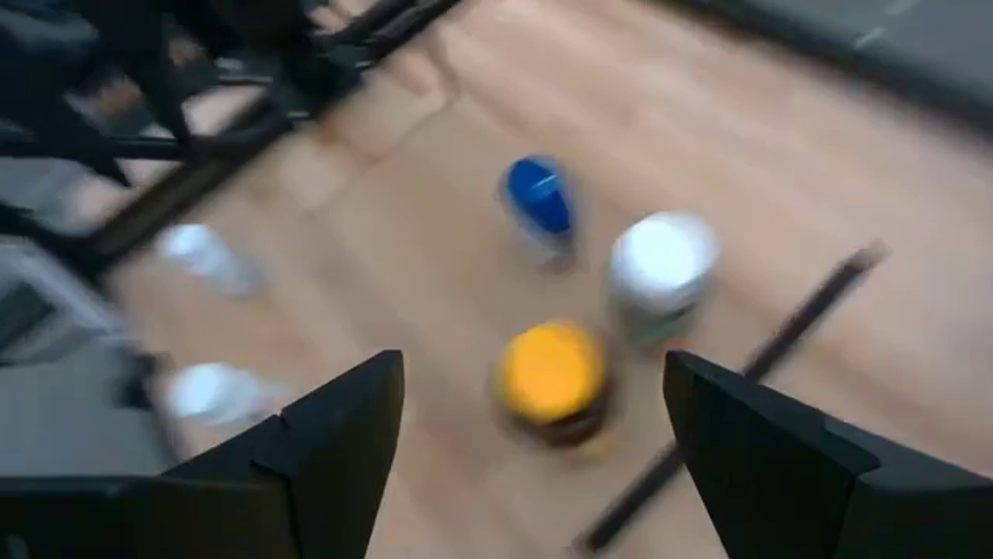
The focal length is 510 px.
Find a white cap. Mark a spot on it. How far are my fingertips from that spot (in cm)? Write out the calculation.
Where the fingertips would meet: at (542, 371), depth ≈ 10.9 cm
White cap: at (663, 256), depth ≈ 28.9 cm
Ahead = object depth - fingertip depth = 28.9 - 10.9 = 18.0 cm
Right of the fingertips ≈ 8.7 cm
Down from the fingertips ≈ -3.5 cm
Distance = √(ahead² + right² + down²) = √(18.0² + 8.7² + (-3.5)²) = 20.3 cm
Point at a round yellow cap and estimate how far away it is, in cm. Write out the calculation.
Position in the image: (553, 364)
Edges: (532, 328), (569, 413)
Span in pixels = √((569 - 532)² + (413 - 328)²) = 93 px
True span ≈ 4.7 cm
Distance = focal length × true span / span in pixels = 510 × 4.7 / 93 = 25.8 cm
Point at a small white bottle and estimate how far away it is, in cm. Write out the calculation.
Position in the image: (194, 247)
Edges: (168, 231), (259, 287)
Span in pixels = √((259 - 168)² + (287 - 231)²) = 107 px
True span ≈ 10.3 cm
Distance = focal length × true span / span in pixels = 510 × 10.3 / 107 = 49.1 cm
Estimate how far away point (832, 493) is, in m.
0.062
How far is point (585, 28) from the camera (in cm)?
61.6
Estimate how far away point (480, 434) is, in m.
0.427
